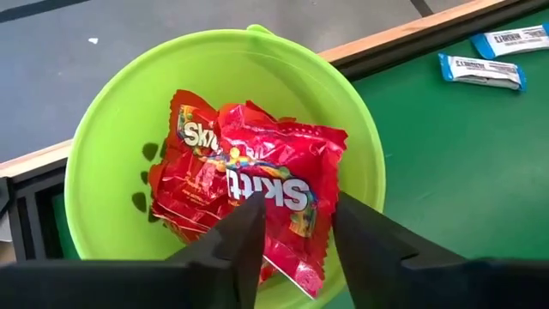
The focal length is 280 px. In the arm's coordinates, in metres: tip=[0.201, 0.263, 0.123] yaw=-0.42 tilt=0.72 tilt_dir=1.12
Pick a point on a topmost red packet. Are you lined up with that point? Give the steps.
Topmost red packet: pixel (283, 163)
Going straight down, the gripper lands at: (302, 205)
Gap right in the picture ≈ -0.008 m
Gap up in the picture ≈ 0.015 m
Picture right, in the arm's axes = (cos(yaw), sin(yaw)) = (cos(-0.42), sin(-0.42)) = (0.913, -0.408)
Picture up, in the arm's axes = (-sin(yaw), cos(yaw)) = (0.408, 0.913)
Move = gap right × picture right + gap up × picture up = -0.008 × (0.913, -0.408) + 0.015 × (0.408, 0.913) = (-0.001, 0.017) m
Goal = tip + move = (0.201, 0.263) + (-0.001, 0.017) = (0.200, 0.280) m
Length of the move = √((-0.001)² + 0.017²) = 0.017 m
Lined up (within 0.02 m)? 0.017 < 0.02, so yes
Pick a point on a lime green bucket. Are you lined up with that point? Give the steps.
Lime green bucket: pixel (102, 129)
Going straight down, the gripper lands at: (302, 205)
Gap right in the picture ≈ -0.098 m
Gap up in the picture ≈ 0.042 m
Picture right, in the arm's axes = (cos(yaw), sin(yaw)) = (cos(-0.42), sin(-0.42)) = (0.913, -0.408)
Picture up, in the arm's axes = (-sin(yaw), cos(yaw)) = (0.408, 0.913)
Move = gap right × picture right + gap up × picture up = -0.098 × (0.913, -0.408) + 0.042 × (0.408, 0.913) = (-0.072, 0.078) m
Goal = tip + move = (0.201, 0.263) + (-0.072, 0.078) = (0.129, 0.341) m
Length of the move = √((-0.072)² + 0.078²) = 0.106 m
Lined up (within 0.02 m)? 0.106 ≥ 0.02, so no
